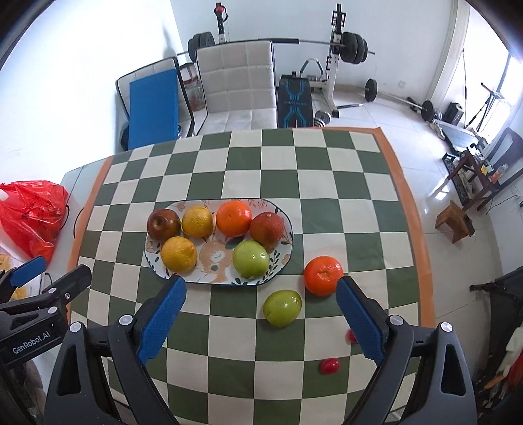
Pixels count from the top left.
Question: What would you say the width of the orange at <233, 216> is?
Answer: ~0.059 m

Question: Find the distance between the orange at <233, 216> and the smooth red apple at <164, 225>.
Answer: ~0.120 m

